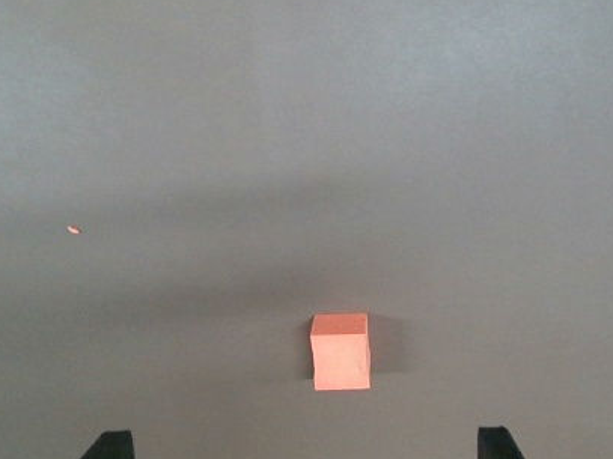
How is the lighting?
Dim and uneven, with soft shadows
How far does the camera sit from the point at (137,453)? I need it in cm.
About 73.8 cm.
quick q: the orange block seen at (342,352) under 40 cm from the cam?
Nope.
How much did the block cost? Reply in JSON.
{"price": null, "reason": "can't tell from the photo"}
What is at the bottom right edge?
It looks like the dark tip of a gripper finger.
